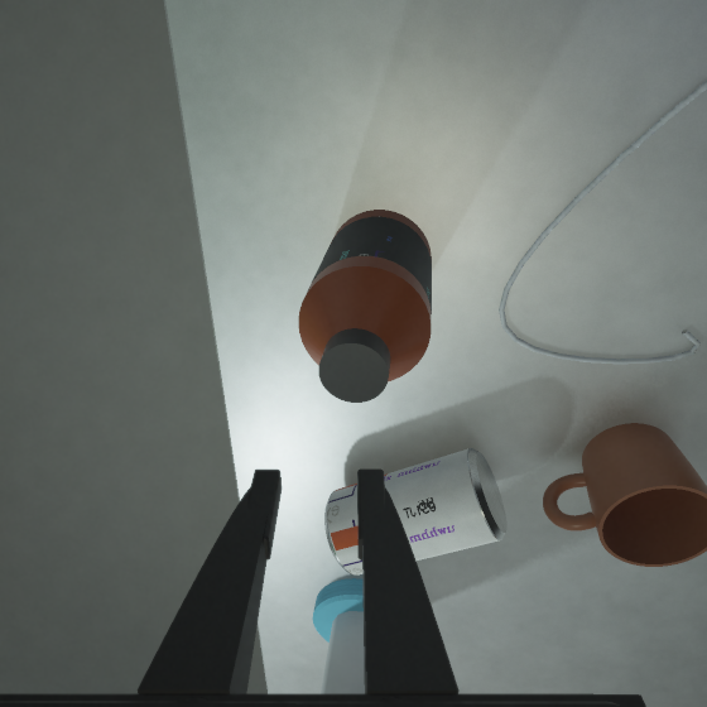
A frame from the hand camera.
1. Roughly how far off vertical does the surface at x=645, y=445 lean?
5°
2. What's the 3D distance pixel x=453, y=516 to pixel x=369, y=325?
18.6 centimetres
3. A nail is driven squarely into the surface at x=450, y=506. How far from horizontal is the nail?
51°
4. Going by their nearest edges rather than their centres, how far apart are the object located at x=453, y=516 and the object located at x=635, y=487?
2.8 centimetres
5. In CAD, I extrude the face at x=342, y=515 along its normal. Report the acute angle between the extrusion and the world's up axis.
64°
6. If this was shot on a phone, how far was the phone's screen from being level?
31°
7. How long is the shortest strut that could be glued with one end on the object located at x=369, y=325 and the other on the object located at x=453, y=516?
11.4 centimetres
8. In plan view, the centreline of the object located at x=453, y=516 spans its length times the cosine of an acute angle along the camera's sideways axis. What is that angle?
28°
